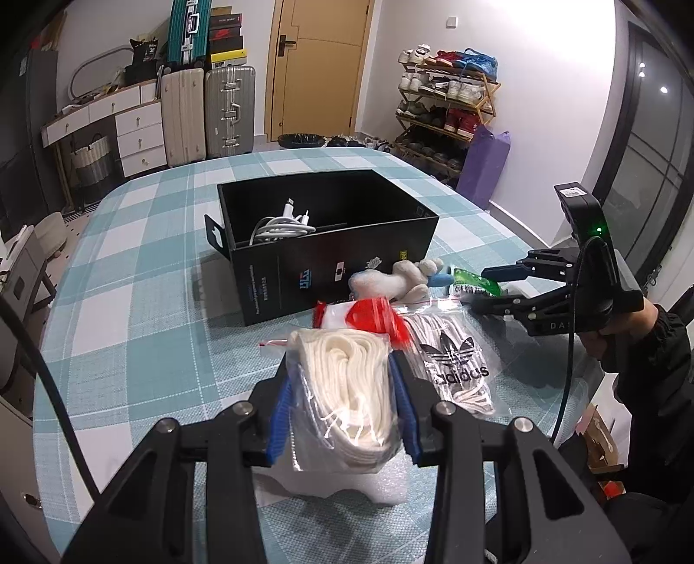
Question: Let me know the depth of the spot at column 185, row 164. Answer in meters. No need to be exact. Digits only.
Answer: 1.49

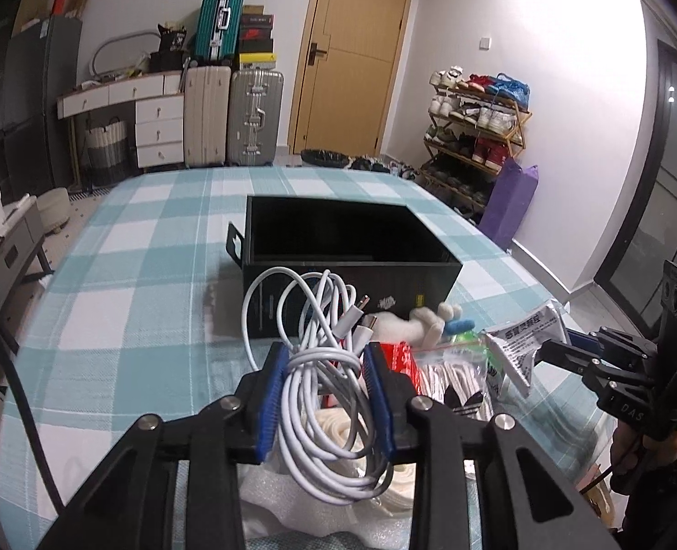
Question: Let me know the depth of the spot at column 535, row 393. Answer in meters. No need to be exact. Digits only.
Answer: 0.21

